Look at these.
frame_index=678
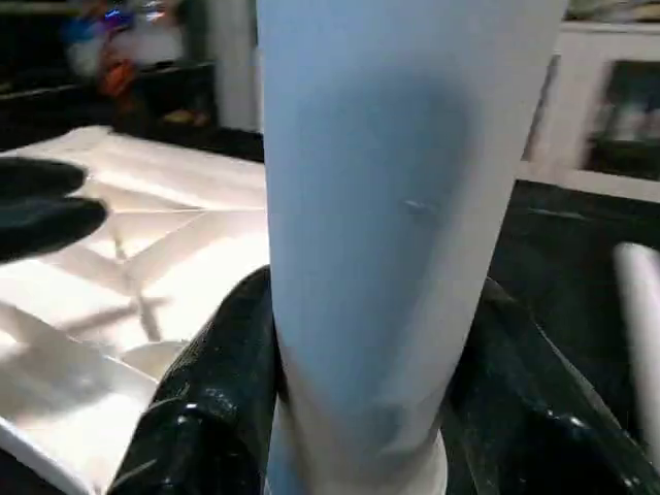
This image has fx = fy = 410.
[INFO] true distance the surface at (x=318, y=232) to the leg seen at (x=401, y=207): 0.5 inches
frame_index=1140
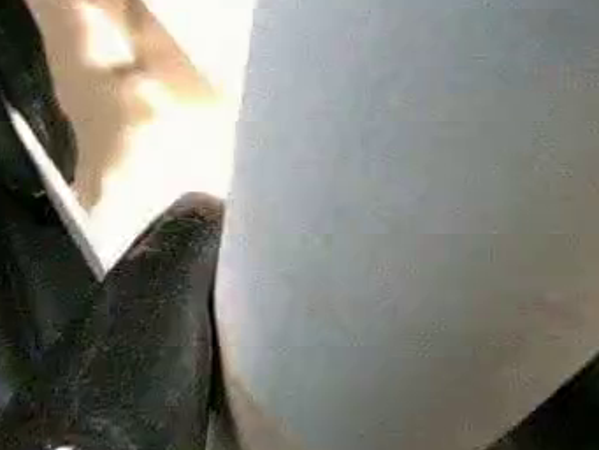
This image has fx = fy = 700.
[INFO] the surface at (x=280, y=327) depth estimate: 2.7 inches
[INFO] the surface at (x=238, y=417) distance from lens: 3.3 inches
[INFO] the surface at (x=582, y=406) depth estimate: 2.8 inches
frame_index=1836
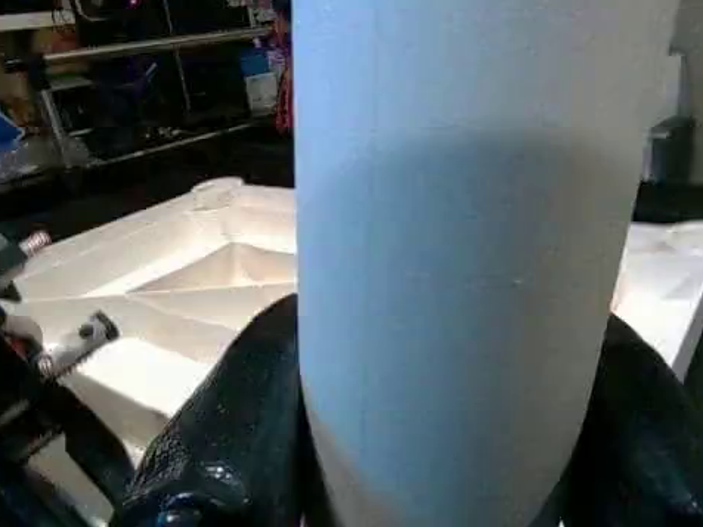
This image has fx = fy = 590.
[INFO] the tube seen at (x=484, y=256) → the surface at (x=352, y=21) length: 0.9 inches
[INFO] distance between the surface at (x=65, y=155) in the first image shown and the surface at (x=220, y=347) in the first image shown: 25.1 inches
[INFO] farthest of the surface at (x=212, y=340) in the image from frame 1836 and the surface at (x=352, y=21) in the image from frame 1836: the surface at (x=212, y=340) in the image from frame 1836
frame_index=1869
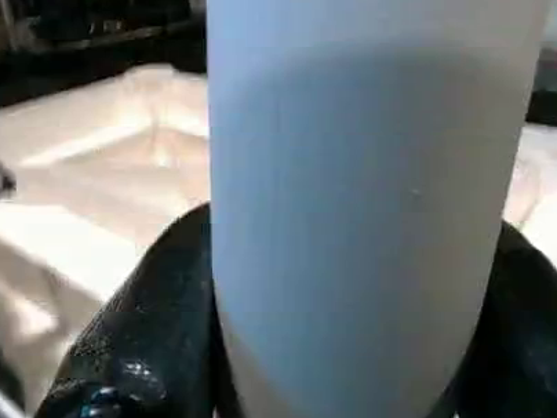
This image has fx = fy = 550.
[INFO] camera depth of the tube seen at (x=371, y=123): 2.0 inches
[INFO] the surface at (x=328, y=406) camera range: 2.6 inches
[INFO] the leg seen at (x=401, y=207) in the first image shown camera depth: 2.0 inches
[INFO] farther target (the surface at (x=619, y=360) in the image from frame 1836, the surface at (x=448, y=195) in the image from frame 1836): the surface at (x=619, y=360) in the image from frame 1836
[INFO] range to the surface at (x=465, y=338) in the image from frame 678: 2.8 inches
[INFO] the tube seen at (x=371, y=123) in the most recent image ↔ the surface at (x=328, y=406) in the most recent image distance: 1.4 inches
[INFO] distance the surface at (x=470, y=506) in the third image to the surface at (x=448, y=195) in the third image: 1.4 inches
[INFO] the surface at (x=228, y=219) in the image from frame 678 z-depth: 16.2 inches
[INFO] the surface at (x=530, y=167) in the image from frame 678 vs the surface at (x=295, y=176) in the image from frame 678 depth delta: 40.9 inches
